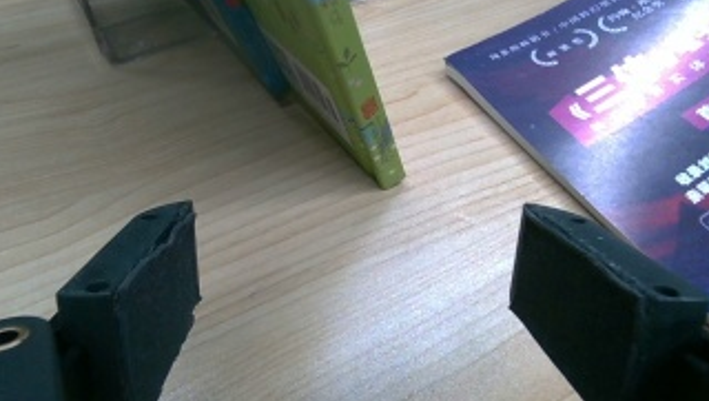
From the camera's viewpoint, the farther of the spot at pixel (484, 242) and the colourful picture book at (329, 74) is the spot at pixel (484, 242).
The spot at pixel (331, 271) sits 0.154m from the camera.
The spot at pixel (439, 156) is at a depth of 0.200m.
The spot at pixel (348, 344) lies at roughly 0.135m from the camera.
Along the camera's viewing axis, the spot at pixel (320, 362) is 0.131m out.
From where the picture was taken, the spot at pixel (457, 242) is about 0.166m away.
